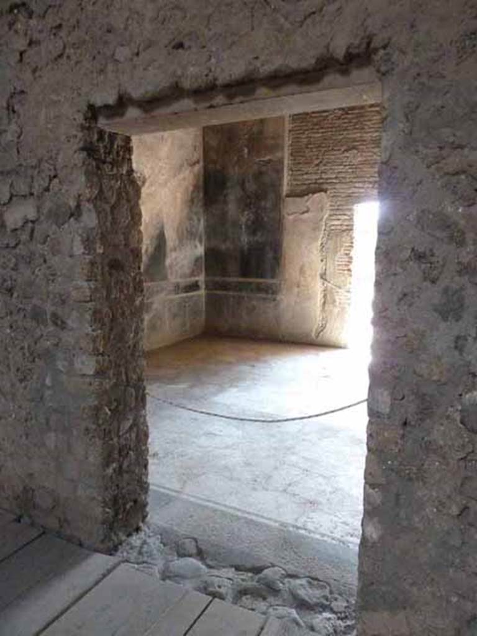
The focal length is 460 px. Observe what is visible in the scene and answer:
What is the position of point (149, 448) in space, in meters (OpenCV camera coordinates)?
(-0.60, 0.88, 3.12)

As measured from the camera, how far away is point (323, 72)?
4.37 feet

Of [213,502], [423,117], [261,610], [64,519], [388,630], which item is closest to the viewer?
[423,117]

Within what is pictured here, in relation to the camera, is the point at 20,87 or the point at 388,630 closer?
the point at 388,630

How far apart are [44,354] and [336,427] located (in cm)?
231

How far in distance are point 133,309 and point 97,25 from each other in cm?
108

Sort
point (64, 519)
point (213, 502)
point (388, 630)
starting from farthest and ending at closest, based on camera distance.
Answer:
point (213, 502) > point (64, 519) > point (388, 630)

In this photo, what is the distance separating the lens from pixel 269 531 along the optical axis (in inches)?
86.3

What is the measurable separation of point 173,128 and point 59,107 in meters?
0.44

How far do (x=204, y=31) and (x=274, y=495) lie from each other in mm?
2180

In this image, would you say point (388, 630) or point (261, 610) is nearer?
point (388, 630)

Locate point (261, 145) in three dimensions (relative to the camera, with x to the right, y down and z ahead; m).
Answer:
(0.33, -2.48, 6.65)

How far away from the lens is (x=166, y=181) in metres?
6.29

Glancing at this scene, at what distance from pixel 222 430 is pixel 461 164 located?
8.77ft

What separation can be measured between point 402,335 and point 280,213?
5.54m

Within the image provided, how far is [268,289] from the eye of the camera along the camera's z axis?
686 cm

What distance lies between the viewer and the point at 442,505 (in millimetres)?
1298

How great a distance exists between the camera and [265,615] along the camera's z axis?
5.43 ft

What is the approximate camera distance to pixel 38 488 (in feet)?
6.95

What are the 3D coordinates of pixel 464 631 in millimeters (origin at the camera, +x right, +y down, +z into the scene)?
(644, 892, 1315)

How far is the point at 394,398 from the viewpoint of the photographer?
134cm

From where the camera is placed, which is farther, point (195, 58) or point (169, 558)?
point (169, 558)

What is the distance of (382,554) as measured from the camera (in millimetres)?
1420
